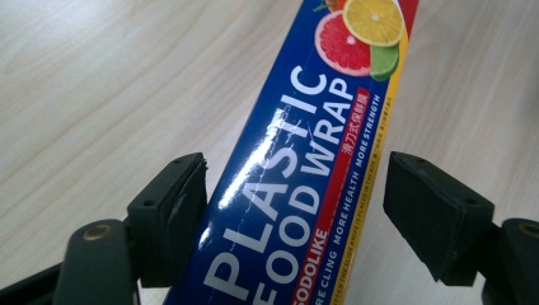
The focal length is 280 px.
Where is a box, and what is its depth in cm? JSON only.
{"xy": [280, 231], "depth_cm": 7.9}
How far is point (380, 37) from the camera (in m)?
0.098
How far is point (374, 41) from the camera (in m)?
0.097
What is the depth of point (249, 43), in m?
0.172
